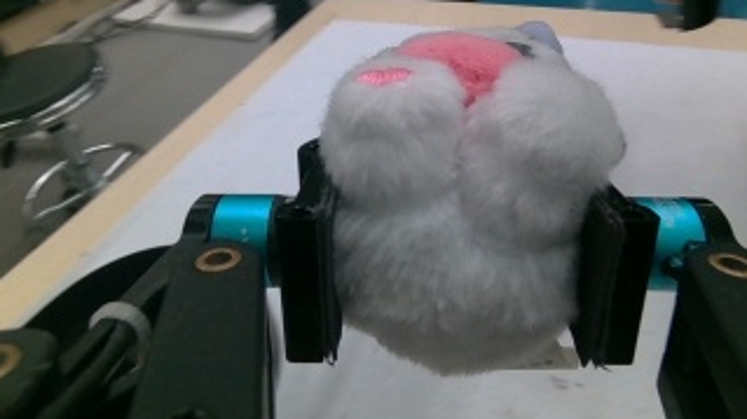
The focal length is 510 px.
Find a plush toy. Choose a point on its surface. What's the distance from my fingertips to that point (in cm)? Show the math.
Where the fingertips would meet: pixel (437, 182), depth ≈ 11.4 cm
Plush toy: pixel (474, 139), depth ≈ 7.4 cm
Ahead = object depth - fingertip depth = 7.4 - 11.4 = -4.0 cm
Right of the fingertips ≈ 0.2 cm
Down from the fingertips ≈ -0.9 cm
Straight-line distance = √(ahead² + right² + down²) = √((-4.0)² + 0.2² + (-0.9)²) = 4.1 cm
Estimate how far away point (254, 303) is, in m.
0.061
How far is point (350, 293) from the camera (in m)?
0.079
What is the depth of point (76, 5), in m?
2.466
